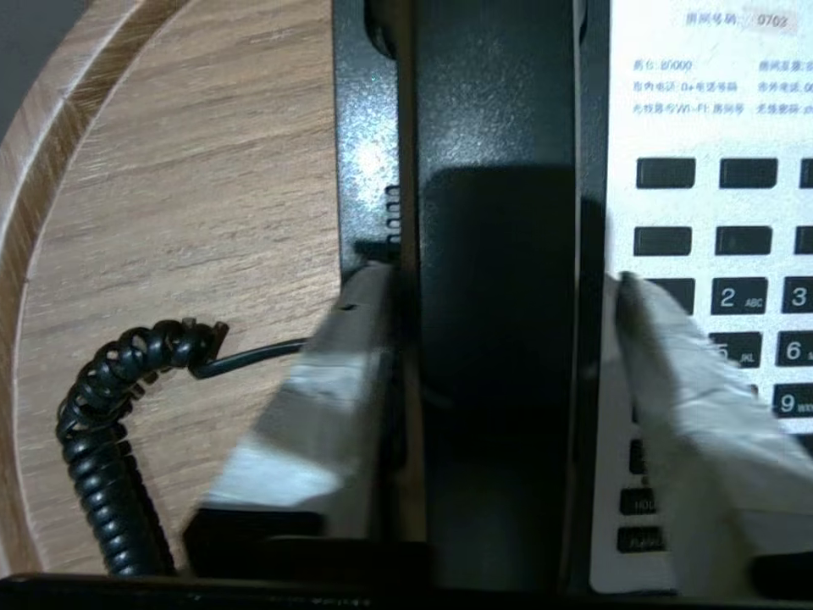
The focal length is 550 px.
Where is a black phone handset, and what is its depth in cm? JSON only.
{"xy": [496, 127], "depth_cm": 11.4}
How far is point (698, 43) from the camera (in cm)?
14.2
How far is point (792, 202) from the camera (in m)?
0.147
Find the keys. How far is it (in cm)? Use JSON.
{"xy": [740, 296], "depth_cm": 15.0}
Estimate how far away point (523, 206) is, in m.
0.115
